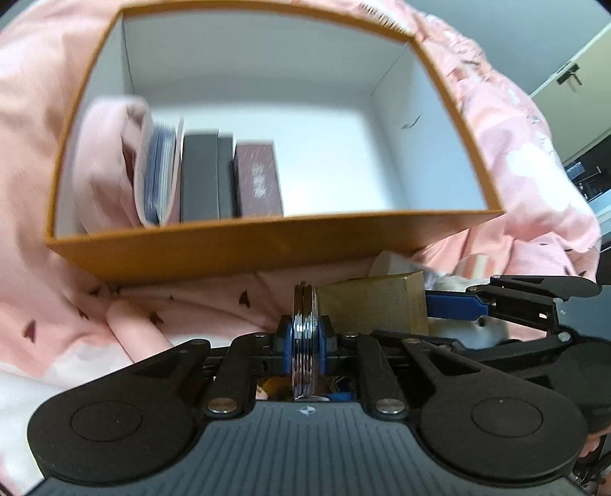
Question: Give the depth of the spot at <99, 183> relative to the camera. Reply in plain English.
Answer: The spot at <99, 183> sits 0.101 metres from the camera.

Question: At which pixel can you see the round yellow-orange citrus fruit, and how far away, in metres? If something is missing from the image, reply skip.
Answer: skip

